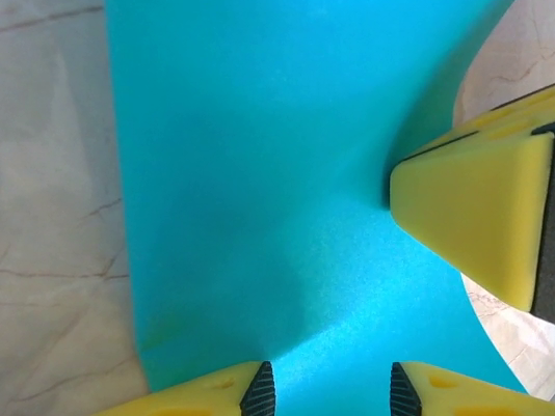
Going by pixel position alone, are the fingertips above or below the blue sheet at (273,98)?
below
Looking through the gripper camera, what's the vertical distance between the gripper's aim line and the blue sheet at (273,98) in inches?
up 2.4
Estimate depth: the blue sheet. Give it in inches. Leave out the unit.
2.9
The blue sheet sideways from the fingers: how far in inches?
left 0.4
